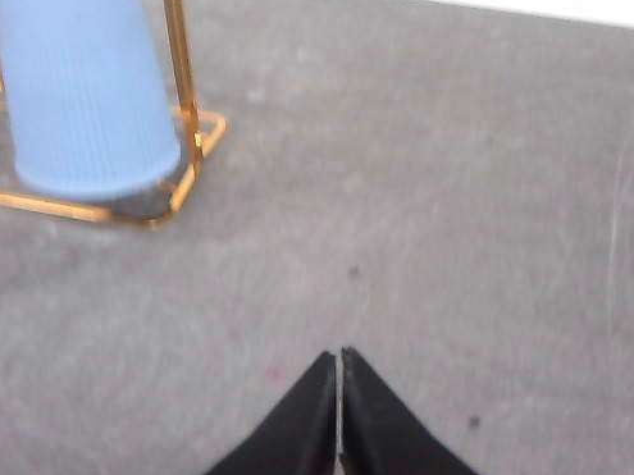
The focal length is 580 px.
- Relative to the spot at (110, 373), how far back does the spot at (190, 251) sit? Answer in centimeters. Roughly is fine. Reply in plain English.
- The depth of the spot at (190, 251) exceeds that of the spot at (110, 373) by 6 cm.
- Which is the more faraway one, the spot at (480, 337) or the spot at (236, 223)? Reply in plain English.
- Of the spot at (480, 337) and the spot at (236, 223), the more remote from the camera is the spot at (236, 223).
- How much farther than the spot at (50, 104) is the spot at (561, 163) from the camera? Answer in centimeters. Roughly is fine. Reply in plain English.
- The additional distance from the camera to the spot at (561, 163), beyond the spot at (50, 104), is 14 cm.
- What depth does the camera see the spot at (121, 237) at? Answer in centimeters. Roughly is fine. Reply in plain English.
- The depth of the spot at (121, 237) is 33 cm.
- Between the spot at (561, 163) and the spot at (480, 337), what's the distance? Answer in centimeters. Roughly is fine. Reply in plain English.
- Taking depth into account, the spot at (561, 163) and the spot at (480, 337) are 18 cm apart.
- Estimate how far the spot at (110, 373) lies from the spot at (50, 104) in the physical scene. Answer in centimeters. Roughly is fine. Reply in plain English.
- Going straight from the spot at (50, 104) to the spot at (110, 373) covers 12 cm.
